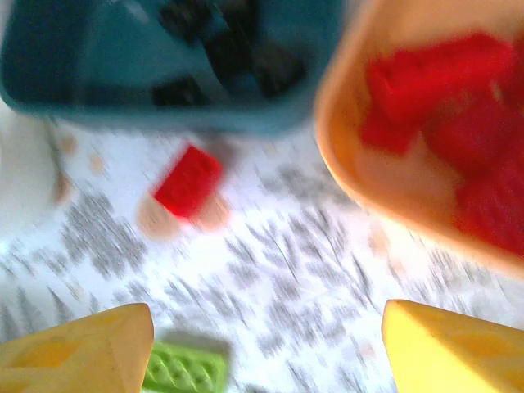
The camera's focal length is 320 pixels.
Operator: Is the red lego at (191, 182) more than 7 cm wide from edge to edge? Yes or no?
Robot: no
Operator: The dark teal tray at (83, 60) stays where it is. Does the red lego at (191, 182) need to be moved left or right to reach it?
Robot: left
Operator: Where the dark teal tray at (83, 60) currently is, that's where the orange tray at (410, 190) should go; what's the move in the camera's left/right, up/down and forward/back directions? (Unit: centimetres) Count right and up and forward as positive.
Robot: [-25.9, +11.9, +8.1]
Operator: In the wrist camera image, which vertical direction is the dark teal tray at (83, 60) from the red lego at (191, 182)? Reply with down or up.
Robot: up
